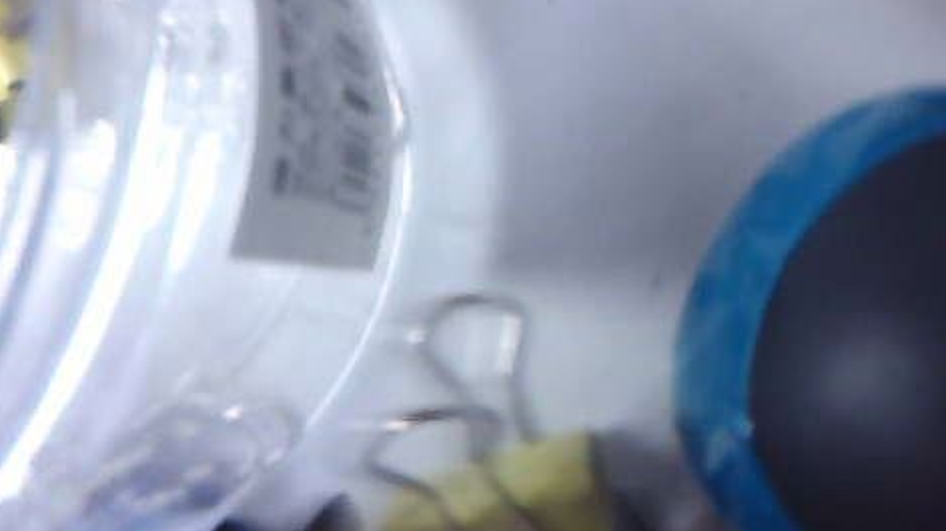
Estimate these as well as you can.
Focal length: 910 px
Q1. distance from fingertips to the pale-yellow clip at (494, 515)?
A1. It measures 1.5 centimeters.

